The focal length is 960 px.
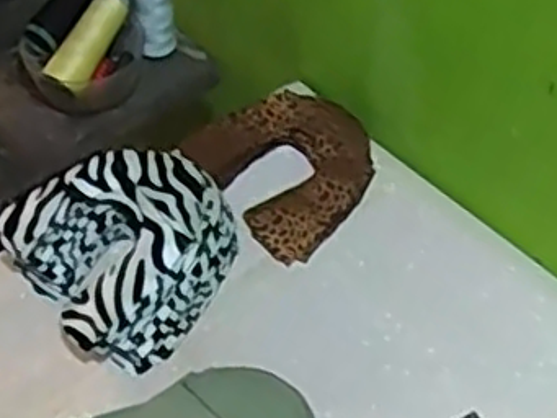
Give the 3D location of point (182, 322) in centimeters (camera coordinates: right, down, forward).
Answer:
(-7.9, 9.3, 77.7)

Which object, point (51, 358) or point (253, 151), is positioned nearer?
point (51, 358)

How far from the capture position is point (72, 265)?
0.798 meters

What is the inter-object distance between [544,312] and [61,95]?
0.493 m

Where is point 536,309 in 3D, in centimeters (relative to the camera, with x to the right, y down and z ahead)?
(21.3, 8.3, 80.1)

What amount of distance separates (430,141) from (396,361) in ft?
0.707

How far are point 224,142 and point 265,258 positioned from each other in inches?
4.85

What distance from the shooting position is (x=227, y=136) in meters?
0.890

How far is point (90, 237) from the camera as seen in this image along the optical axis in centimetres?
80.4

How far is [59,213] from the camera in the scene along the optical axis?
0.787m

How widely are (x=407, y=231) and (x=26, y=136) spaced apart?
0.376m

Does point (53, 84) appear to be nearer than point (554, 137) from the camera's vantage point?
No

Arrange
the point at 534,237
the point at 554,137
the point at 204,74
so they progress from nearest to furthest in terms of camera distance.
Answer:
the point at 554,137 → the point at 534,237 → the point at 204,74

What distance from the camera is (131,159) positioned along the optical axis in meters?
0.807

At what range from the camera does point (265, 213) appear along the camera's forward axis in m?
0.852

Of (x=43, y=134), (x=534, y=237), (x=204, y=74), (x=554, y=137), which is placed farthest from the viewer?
(x=204, y=74)

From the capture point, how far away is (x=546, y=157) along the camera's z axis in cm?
76.9

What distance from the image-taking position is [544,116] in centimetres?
74.8

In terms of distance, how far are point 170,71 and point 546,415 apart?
0.505 meters

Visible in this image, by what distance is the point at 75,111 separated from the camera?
93.5 centimetres

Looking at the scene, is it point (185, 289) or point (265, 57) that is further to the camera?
point (265, 57)

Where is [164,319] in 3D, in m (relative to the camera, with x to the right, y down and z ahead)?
(-0.092, 0.089, 0.763)

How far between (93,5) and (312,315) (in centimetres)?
38.6
